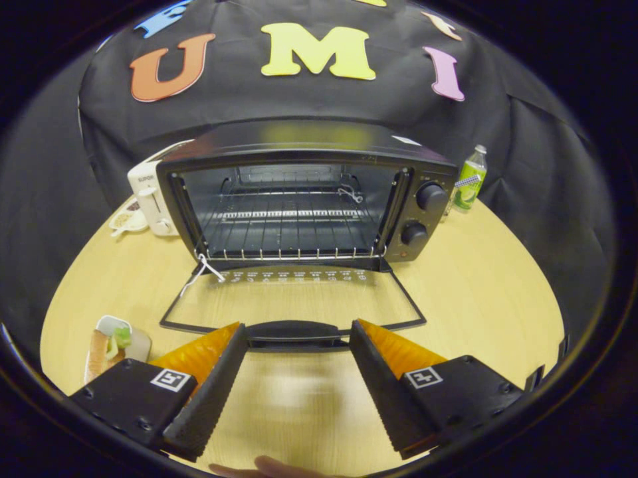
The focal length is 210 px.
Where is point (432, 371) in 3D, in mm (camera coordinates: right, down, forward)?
(52, 65, 65)

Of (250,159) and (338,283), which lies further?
(338,283)

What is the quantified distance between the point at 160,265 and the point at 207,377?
29.4 centimetres

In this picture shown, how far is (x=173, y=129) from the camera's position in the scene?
0.440m

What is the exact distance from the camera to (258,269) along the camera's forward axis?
0.288 meters

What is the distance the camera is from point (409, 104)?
51.1 centimetres

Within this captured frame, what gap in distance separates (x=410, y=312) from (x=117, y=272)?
0.470m

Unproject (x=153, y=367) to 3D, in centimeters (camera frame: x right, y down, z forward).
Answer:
(-7.2, 6.7, 5.5)

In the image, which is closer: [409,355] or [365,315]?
[409,355]

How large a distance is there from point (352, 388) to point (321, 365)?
46 millimetres

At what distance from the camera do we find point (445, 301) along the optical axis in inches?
9.93

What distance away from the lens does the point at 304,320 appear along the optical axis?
0.746 feet

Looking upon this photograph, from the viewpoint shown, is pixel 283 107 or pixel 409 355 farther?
pixel 283 107

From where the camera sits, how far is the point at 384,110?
525mm

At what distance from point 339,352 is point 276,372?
73mm

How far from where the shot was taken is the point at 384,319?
23.2 centimetres

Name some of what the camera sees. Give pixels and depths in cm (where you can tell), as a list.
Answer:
- food (101,352)
- toaster oven (306,199)
- pale wooden worktop (485,279)
- small dish (127,219): 35.1 cm
- green bottle (470,179)
- small plate (136,345)

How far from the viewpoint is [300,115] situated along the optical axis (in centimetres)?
50.8
